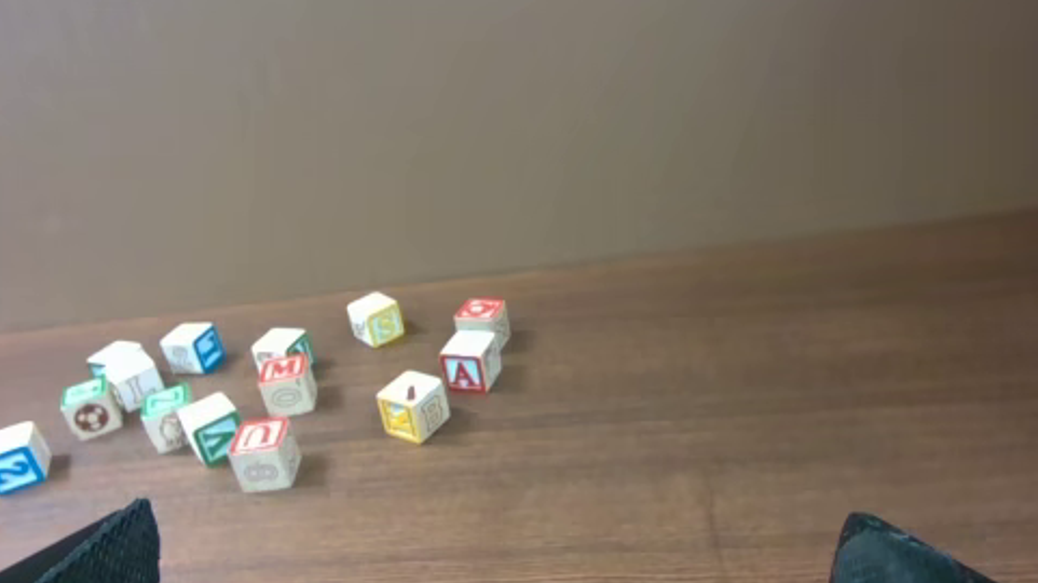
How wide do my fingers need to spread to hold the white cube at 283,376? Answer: roughly 3.3 centimetres
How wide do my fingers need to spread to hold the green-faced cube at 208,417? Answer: roughly 3.1 centimetres
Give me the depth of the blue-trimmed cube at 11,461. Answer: roughly 43.8 centimetres
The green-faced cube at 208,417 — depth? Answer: roughly 43.1 centimetres
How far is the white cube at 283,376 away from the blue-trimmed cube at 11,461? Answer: roughly 17.4 centimetres
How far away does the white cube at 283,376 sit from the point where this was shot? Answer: roughly 46.6 centimetres
